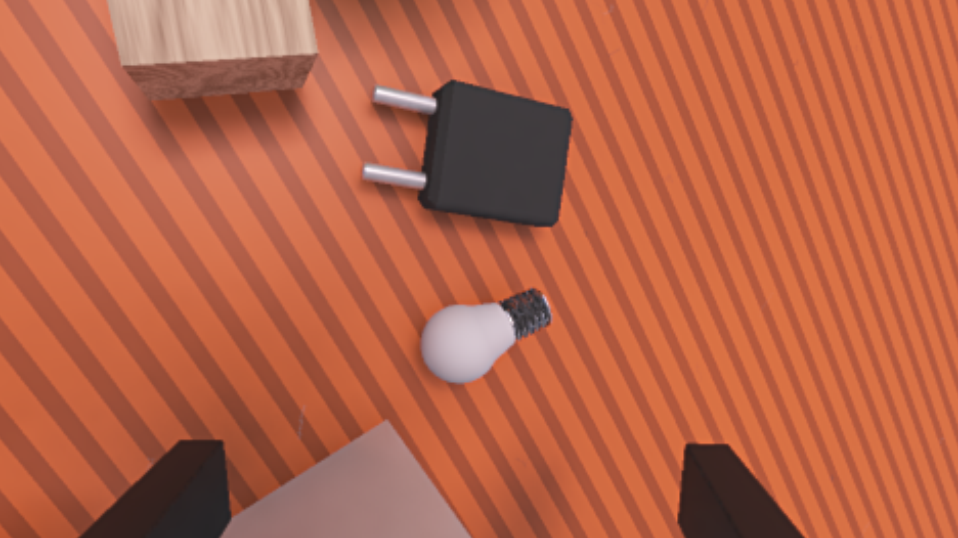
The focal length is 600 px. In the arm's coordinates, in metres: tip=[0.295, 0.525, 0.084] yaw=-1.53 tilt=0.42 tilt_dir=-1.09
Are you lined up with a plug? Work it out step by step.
Plug: pixel (484, 154)
Where the gripper would land: (389, 400)
Offset right in the picture ≈ 0.021 m
Offset up in the picture ≈ 0.064 m
Picture right, in the arm's axes = (cos(yaw), sin(yaw)) = (cos(-1.53), sin(-1.53)) = (0.041, -0.999)
Picture up, in the arm's axes = (-sin(yaw), cos(yaw)) = (0.999, 0.041)
Move = offset right × picture right + offset up × picture up = 0.021 × (0.041, -0.999) + 0.064 × (0.999, 0.041) = (0.065, -0.018) m
Goal = tip + move = (0.295, 0.525) + (0.065, -0.018) = (0.360, 0.507) m
Length of the move = √(0.065² + (-0.018)²) = 0.067 m
Lined up (within 0.02 m)? 0.067 ≥ 0.02, so no
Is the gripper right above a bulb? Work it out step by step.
Bulb: pixel (480, 334)
Where the gripper would land: (389, 400)
Offset right in the picture ≈ 0.018 m
Offset up in the picture ≈ 0.020 m
Picture right, in the arm's axes = (cos(yaw), sin(yaw)) = (cos(-1.53), sin(-1.53)) = (0.041, -0.999)
Picture up, in the arm's axes = (-sin(yaw), cos(yaw)) = (0.999, 0.041)
Move = offset right × picture right + offset up × picture up = 0.018 × (0.041, -0.999) + 0.020 × (0.999, 0.041) = (0.021, -0.017) m
Goal = tip + move = (0.295, 0.525) + (0.021, -0.017) = (0.316, 0.508) m
Length of the move = √(0.021² + (-0.017)²) = 0.027 m
Lined up (within 0.02 m)? 0.027 ≥ 0.02, so no
